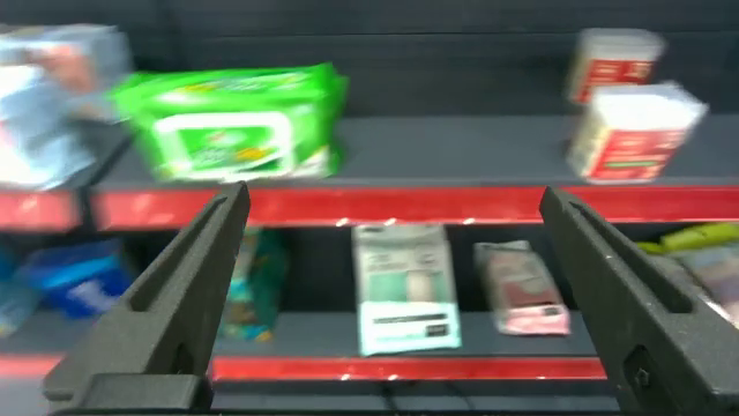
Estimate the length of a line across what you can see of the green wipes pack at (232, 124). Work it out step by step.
True size ≈ 18.0 cm
Opposite edges: (136, 129), (335, 119)
Size in the image = √((335 - 136)² + (129 - 119)²) = 199 px
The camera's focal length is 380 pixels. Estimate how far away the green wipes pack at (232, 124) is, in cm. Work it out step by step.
Distance = focal length · true size / size in the image = 380 · 18.0 / 199 = 34.4 cm
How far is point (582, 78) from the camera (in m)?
0.496
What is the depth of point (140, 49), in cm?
56.6
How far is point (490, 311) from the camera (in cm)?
73.0
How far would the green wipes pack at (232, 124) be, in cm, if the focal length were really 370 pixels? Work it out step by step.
Distance = focal length · true size / size in the image = 370 · 18.0 / 199 = 33.5 cm
